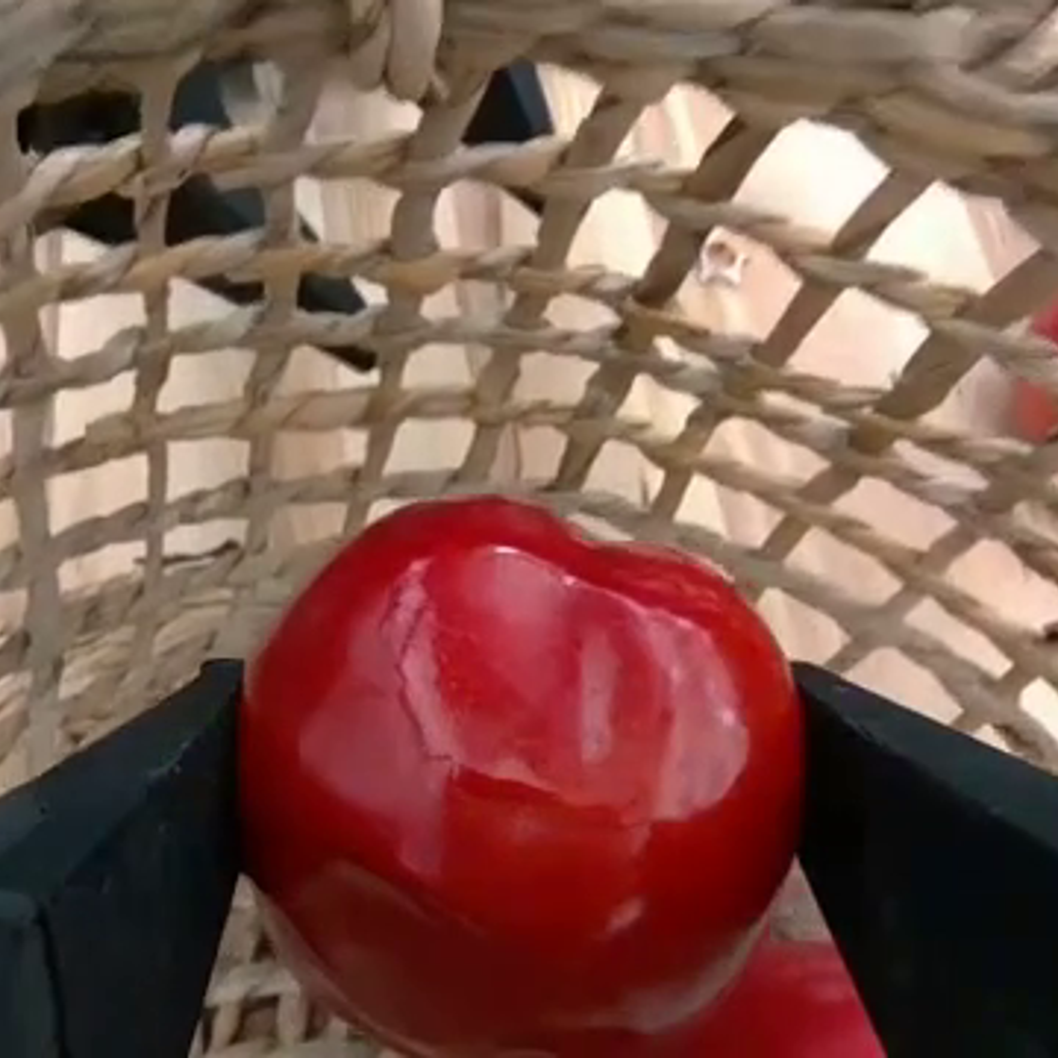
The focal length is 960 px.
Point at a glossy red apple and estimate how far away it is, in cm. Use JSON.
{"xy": [512, 771], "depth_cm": 8.2}
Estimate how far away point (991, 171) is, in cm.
12.2
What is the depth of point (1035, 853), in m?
0.066
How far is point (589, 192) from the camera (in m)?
0.144
